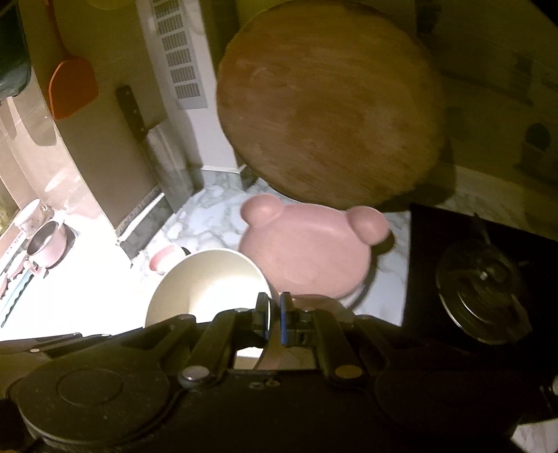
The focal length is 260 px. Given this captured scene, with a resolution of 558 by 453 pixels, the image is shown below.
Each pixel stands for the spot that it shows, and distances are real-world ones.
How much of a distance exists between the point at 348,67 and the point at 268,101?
138 mm

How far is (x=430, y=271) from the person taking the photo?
1.176ft

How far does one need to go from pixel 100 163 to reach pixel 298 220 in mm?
357

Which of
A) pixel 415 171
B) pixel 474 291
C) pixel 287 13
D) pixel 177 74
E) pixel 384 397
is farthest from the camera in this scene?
pixel 177 74

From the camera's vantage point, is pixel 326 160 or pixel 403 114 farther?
pixel 326 160

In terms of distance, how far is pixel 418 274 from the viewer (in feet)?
1.184

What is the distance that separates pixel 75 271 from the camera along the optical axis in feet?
1.547

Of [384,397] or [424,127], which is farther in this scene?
[424,127]

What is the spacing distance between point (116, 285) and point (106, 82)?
378mm

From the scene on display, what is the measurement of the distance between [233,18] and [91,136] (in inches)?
13.37

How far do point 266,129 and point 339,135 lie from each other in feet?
0.406

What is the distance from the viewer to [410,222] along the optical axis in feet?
1.425

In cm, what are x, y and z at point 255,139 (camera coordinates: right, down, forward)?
(-3.1, -17.0, 43.2)

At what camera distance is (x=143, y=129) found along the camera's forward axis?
1.344 ft

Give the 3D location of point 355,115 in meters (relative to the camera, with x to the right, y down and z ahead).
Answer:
(0.117, -0.174, 0.331)

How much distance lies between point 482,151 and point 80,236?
3.223 ft

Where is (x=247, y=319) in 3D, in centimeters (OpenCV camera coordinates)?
(-1.1, 3.4, 10.4)

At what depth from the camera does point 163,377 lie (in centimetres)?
5.2

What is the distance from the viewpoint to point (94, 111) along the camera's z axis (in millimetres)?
320

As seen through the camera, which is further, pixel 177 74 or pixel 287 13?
pixel 177 74

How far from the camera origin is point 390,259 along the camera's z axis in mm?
394

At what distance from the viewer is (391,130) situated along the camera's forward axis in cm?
32.3

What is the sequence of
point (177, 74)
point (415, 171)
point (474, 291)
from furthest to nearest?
1. point (177, 74)
2. point (415, 171)
3. point (474, 291)
